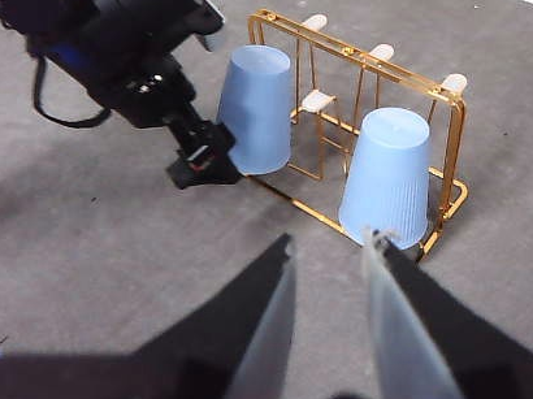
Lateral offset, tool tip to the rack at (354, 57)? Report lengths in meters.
right by 0.013 m
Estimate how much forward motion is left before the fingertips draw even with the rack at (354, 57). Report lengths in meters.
~0.387 m
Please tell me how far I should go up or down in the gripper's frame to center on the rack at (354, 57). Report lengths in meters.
down by 0.049 m
